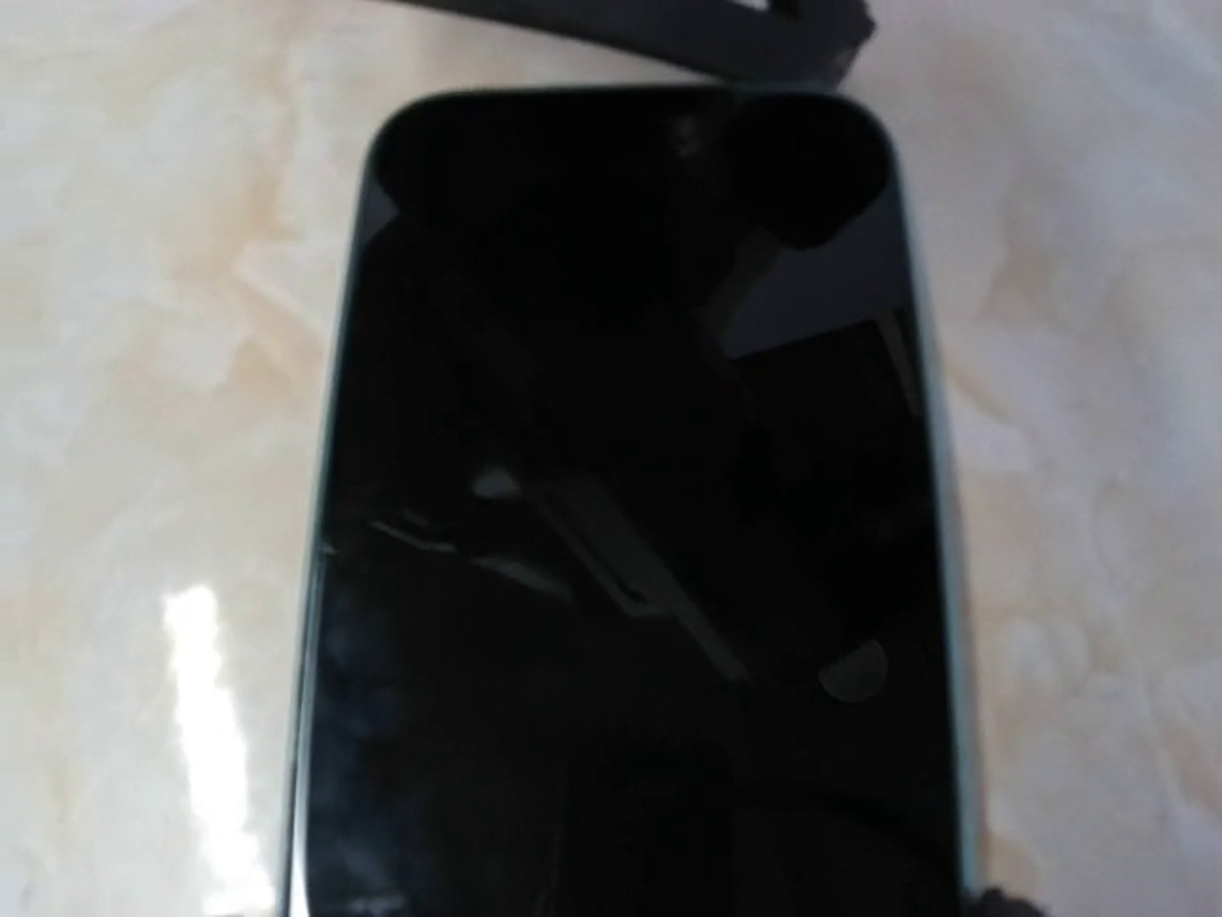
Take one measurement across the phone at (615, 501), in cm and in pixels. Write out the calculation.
Real size ≈ 7.2 cm
Edge pixels: (319, 501), (946, 501)
Size in pixels = 946 - 319 = 627 px
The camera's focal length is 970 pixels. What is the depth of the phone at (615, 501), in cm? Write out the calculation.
Distance = focal length * real size / size in pixels = 970 * 7.2 / 627 = 11.1 cm
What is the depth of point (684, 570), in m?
0.105
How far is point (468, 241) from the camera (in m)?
0.120
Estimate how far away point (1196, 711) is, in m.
0.104
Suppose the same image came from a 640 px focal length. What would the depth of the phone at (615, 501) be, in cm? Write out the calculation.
Distance = focal length * real size / size in pixels = 640 * 7.2 / 627 = 7.3 cm
